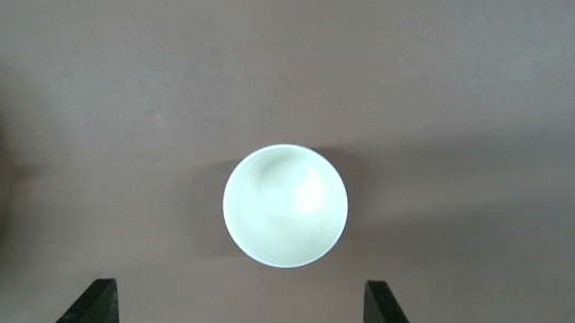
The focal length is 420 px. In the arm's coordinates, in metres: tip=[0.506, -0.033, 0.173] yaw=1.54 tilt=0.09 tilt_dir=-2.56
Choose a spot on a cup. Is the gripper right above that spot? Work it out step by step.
Cup: pixel (285, 205)
Spot straight below the gripper: (265, 220)
Error right in the picture ≈ 0.016 m
Error up in the picture ≈ 0.010 m
Picture right, in the arm's axes = (cos(yaw), sin(yaw)) = (cos(1.54), sin(1.54)) = (0.031, 1.000)
Picture up, in the arm's axes = (-sin(yaw), cos(yaw)) = (-1.000, 0.031)
Move = error right × picture right + error up × picture up = 0.016 × (0.031, 1.000) + 0.010 × (-1.000, 0.031) = (-0.010, 0.016) m
Goal = tip + move = (0.506, -0.033) + (-0.010, 0.016) = (0.496, -0.017) m
Length of the move = √((-0.010)² + 0.016²) = 0.019 m
Lined up (within 0.02 m)? 0.019 < 0.02, so yes
